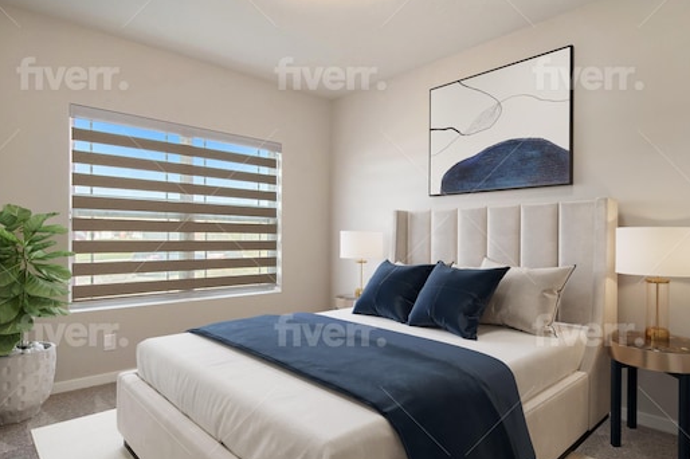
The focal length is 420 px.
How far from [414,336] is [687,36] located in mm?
2328

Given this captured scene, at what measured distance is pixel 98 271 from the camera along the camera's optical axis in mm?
3403

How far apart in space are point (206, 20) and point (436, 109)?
191 centimetres

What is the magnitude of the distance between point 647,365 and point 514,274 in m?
0.82

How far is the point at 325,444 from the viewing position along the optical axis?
1208mm

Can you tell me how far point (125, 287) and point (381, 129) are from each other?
265 centimetres

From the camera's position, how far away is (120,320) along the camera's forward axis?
11.2 feet

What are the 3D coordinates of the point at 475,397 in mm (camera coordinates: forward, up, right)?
(1581, -643, 501)

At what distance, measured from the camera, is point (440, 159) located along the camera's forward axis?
358cm

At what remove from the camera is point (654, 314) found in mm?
2375

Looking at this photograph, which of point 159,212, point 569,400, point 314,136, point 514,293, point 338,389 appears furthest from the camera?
point 314,136

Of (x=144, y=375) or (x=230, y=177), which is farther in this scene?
(x=230, y=177)

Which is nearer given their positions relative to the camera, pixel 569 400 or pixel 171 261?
pixel 569 400

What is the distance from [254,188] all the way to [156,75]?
1257 mm

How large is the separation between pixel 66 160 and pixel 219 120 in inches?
48.6

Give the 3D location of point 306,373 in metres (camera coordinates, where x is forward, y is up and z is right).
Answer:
(1.68, -0.57, -0.15)

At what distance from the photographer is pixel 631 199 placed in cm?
254

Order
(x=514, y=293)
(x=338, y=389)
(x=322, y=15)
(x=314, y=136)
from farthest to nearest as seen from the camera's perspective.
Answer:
(x=314, y=136) → (x=322, y=15) → (x=514, y=293) → (x=338, y=389)

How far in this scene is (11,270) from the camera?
2.61 m

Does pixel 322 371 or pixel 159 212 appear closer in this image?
pixel 322 371

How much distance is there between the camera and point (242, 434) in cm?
147

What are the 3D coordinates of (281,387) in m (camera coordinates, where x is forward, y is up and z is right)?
(1.62, -0.60, -0.24)

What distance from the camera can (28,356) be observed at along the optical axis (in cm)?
263
